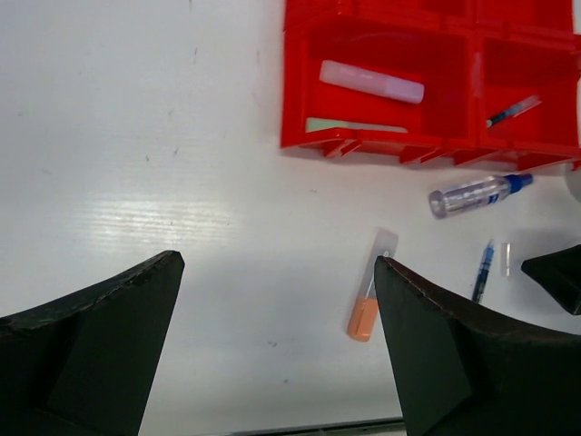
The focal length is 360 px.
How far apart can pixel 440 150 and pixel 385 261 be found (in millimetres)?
249

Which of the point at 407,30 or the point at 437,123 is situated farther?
the point at 437,123

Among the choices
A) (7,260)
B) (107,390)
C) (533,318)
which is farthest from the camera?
(533,318)

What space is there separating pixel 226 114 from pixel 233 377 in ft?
0.856

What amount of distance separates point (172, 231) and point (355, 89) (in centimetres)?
24.4

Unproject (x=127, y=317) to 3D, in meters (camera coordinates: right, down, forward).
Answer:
(-0.047, 0.028, 0.103)

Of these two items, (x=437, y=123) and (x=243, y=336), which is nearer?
(x=243, y=336)

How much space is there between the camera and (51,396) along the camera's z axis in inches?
2.78

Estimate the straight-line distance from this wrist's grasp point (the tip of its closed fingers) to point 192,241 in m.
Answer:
0.216

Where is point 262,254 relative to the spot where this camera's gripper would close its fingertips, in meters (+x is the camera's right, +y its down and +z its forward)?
(-0.022, 0.017, 0.211)

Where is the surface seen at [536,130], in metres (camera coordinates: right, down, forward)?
(0.309, -0.114, 0.441)

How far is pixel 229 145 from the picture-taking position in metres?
0.361

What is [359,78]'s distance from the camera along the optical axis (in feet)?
1.250

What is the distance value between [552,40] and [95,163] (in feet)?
1.548

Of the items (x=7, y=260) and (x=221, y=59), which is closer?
(x=7, y=260)

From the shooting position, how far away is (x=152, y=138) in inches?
13.63

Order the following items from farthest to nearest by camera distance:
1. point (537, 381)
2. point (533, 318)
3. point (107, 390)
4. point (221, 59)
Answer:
point (533, 318), point (221, 59), point (107, 390), point (537, 381)

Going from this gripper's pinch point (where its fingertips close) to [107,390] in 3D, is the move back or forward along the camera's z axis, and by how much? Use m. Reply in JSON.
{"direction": "back", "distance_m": 0.057}

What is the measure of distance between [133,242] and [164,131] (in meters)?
0.112

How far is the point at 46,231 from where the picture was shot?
1.050 ft

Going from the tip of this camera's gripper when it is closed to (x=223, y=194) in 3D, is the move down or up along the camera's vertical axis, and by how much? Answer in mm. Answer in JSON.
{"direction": "up", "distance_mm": 43}

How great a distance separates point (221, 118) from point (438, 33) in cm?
22.4

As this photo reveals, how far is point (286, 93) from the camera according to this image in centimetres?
35.0

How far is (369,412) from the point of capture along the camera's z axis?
14.62 inches

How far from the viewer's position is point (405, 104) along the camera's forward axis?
0.404m

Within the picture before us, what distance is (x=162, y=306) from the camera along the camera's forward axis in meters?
0.131

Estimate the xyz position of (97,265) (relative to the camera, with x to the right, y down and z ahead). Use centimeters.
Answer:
(-17.8, 4.1, 32.7)
